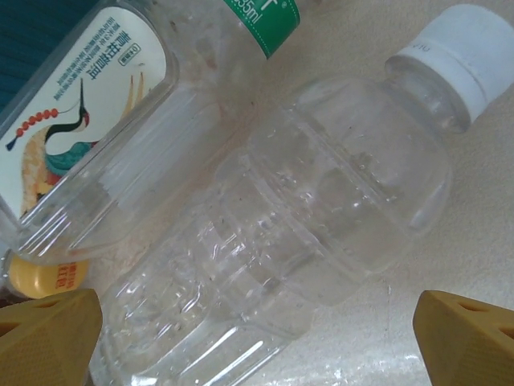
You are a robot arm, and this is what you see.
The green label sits 95 mm from the gripper's fingertips.
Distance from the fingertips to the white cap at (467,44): 92 mm.
